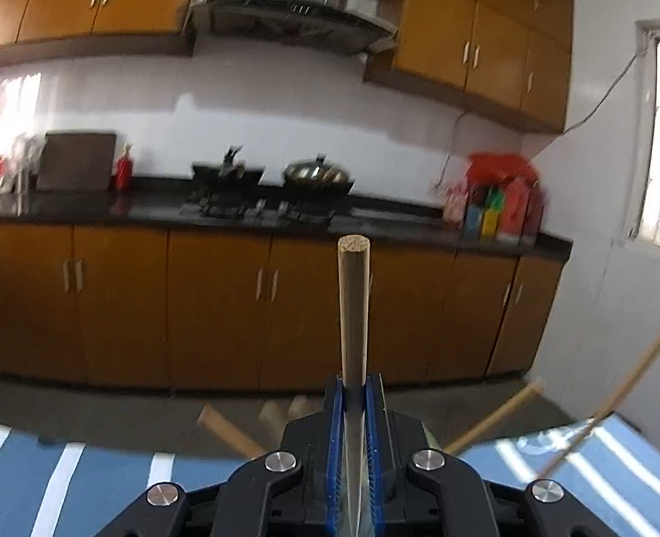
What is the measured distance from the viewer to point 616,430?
23.11 inches

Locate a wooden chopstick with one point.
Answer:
[354, 315]

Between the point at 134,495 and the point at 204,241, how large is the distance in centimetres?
105.0

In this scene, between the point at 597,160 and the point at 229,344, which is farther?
the point at 597,160

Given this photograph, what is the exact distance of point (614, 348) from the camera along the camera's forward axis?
1.468 m

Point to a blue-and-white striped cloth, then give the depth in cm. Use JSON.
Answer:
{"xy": [64, 508], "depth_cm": 29.4}

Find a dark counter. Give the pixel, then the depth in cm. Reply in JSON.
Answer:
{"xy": [157, 213], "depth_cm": 132.1}

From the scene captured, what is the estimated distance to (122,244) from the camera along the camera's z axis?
1.229 m

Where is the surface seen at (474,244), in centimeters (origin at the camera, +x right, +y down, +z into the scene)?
(66.2, -11.3, 167.2)

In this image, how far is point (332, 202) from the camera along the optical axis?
170.5 centimetres

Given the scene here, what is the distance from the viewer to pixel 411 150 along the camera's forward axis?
2025 mm

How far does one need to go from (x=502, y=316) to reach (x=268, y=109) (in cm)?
156.5

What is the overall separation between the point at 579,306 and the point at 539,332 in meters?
0.294

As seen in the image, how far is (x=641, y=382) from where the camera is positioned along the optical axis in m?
1.298

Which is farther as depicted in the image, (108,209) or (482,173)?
(482,173)

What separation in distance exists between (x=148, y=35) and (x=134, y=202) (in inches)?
27.98

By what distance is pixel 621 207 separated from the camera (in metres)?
1.484

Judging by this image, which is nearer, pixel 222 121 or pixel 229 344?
pixel 229 344

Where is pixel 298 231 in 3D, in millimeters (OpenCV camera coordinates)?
(-115, -137, 1400)

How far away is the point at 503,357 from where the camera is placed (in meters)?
1.900
